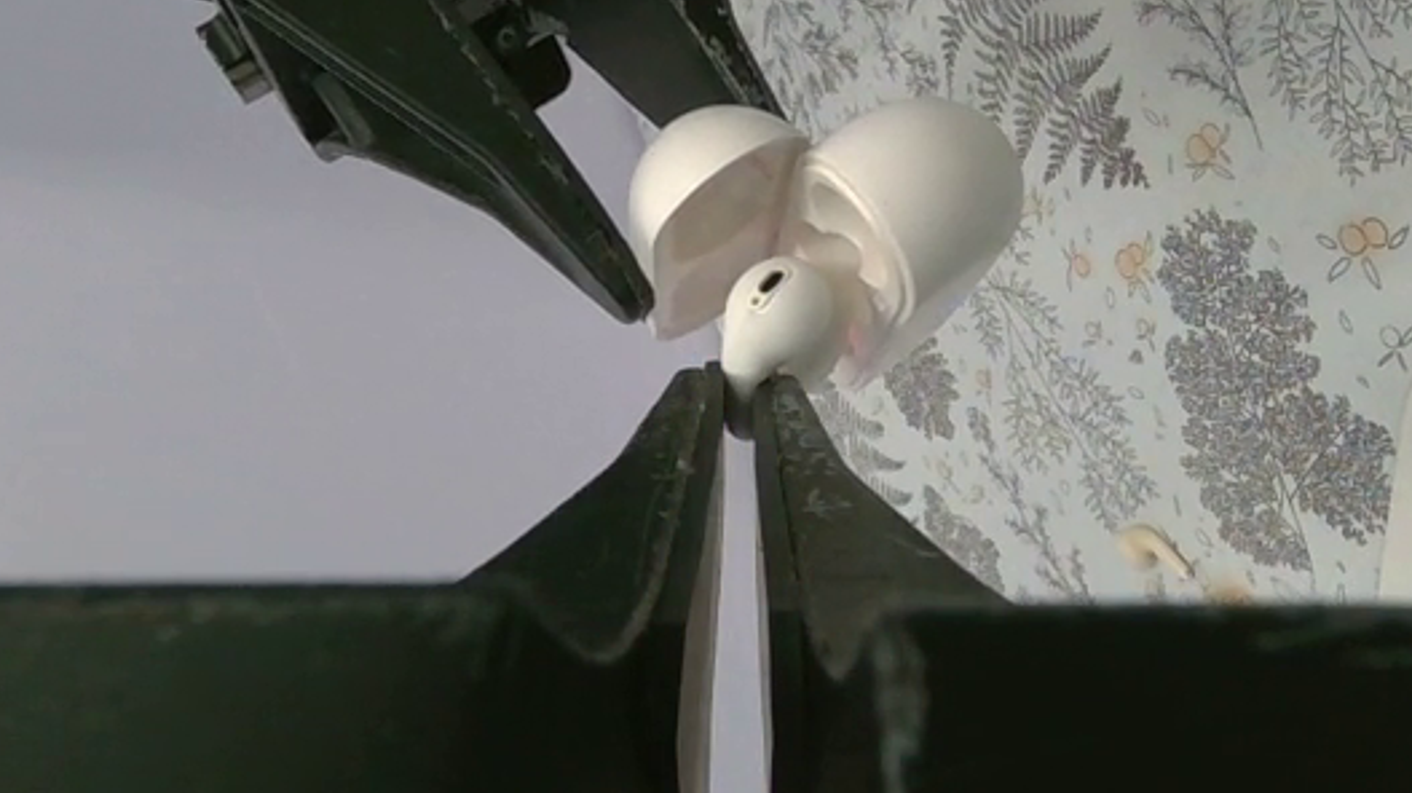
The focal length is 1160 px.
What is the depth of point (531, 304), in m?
0.74
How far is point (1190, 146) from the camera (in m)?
0.40
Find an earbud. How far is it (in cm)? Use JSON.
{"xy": [772, 317], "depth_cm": 13.7}
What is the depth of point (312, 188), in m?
0.71
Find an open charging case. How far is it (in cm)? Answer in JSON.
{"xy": [888, 194], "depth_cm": 13.3}
